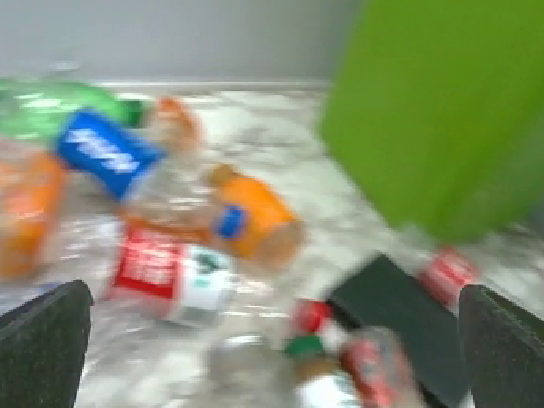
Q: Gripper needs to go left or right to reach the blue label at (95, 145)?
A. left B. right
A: A
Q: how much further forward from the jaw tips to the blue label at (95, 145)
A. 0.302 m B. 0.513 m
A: A
